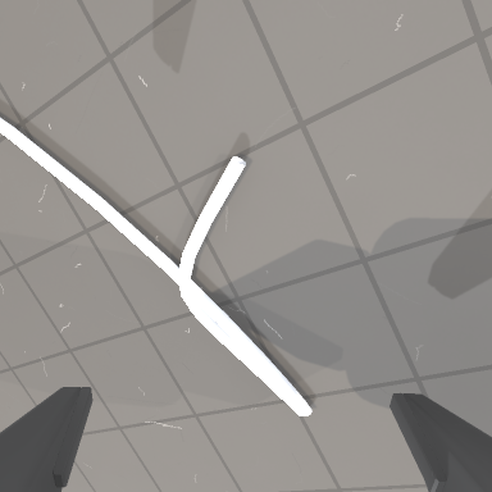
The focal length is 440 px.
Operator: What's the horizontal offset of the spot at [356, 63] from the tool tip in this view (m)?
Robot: Right: 0.024 m.
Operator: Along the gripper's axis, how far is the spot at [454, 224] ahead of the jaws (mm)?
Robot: 14 mm.
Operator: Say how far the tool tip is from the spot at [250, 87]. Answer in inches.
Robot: 2.9 in.
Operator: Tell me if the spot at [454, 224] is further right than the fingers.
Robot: Yes.
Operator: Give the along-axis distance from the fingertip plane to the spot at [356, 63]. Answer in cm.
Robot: 2.5 cm.
